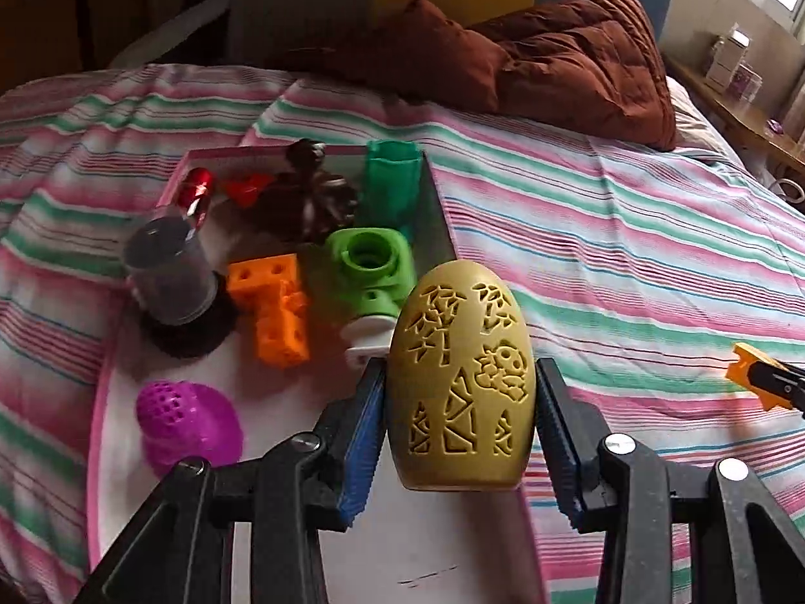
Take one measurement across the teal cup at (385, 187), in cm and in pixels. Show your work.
True size ≈ 3.8 cm
Endpoints: (360, 183), (420, 193)
Size in pixels = √((420 - 360)² + (193 - 183)²) = 61 px
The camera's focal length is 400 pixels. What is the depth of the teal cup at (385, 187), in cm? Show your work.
Distance from the camera = focal length × true size / size in pixels = 400 × 3.8 / 61 = 24.9 cm
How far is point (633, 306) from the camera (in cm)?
28.4
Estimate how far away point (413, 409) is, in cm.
9.5
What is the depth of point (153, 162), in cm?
26.2
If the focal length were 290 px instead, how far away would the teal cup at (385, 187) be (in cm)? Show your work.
Distance from the camera = focal length × true size / size in pixels = 290 × 3.8 / 61 = 18.1 cm
